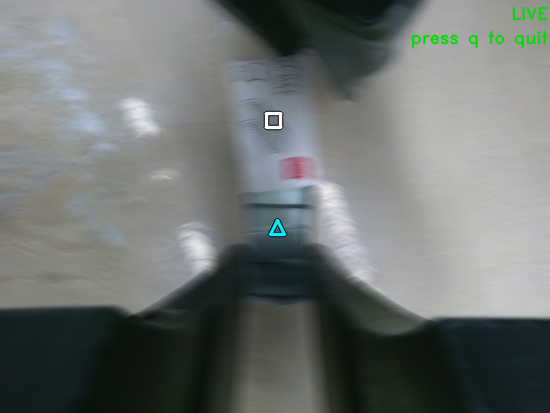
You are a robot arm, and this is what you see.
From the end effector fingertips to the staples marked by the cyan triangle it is 16 mm.
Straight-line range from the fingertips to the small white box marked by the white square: 56 mm.
